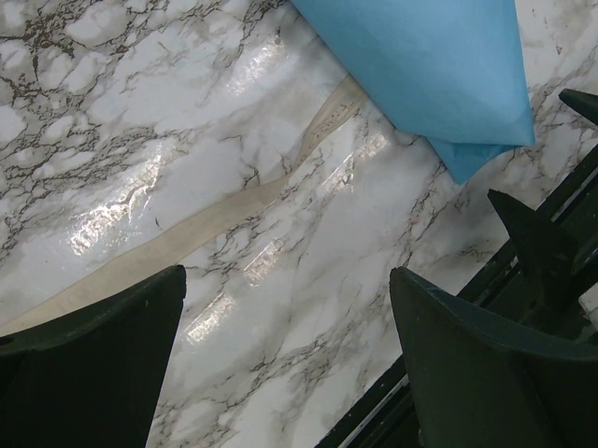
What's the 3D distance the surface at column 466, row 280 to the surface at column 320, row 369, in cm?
I'd say 16.7 cm.
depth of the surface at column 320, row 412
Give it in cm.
The camera is 33.8 cm from the surface at column 320, row 412.
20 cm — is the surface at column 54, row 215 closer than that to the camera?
no
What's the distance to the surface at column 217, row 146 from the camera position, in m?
Depth: 0.276 m.
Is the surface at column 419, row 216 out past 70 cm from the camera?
no
